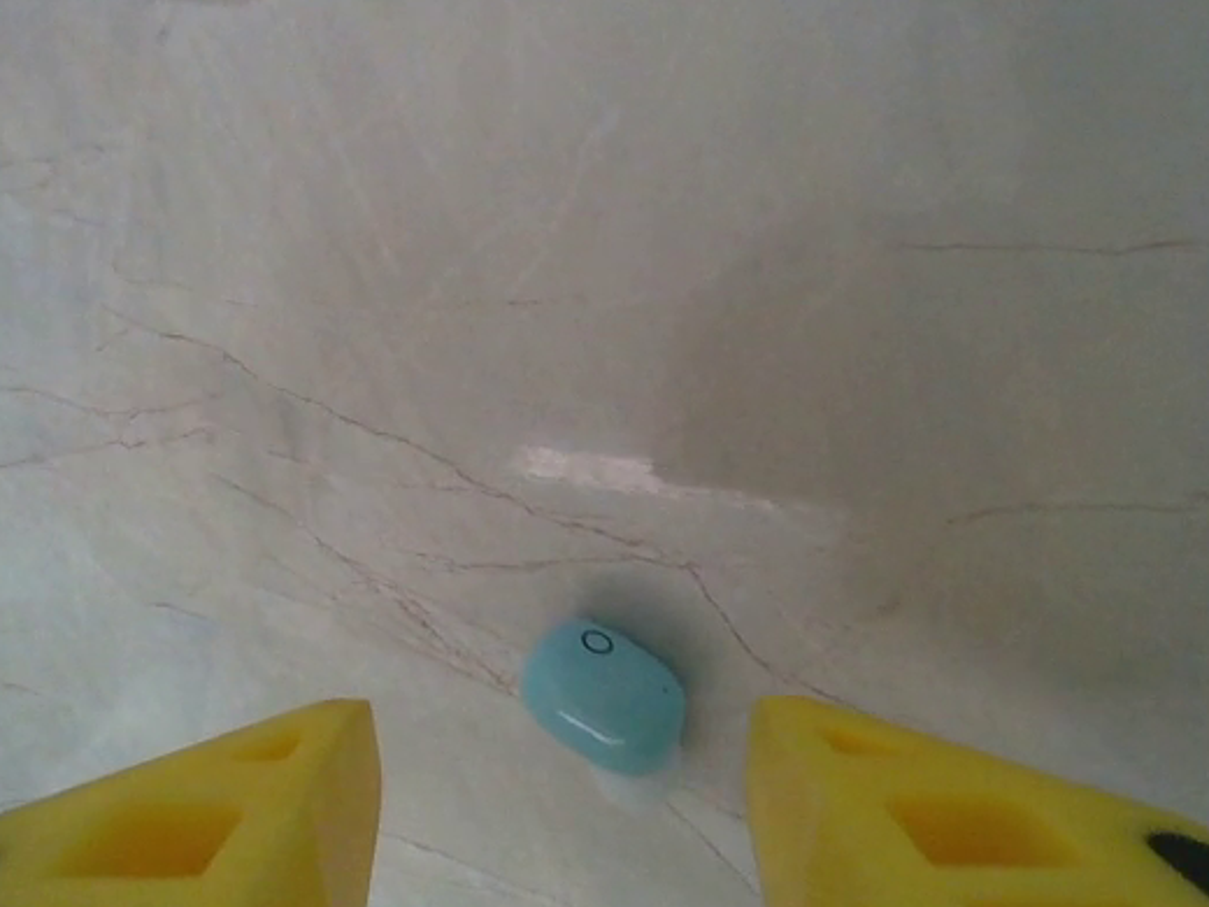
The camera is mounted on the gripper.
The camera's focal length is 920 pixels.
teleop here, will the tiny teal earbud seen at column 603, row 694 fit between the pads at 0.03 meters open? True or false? true
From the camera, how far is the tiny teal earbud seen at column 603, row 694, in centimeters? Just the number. 11.4
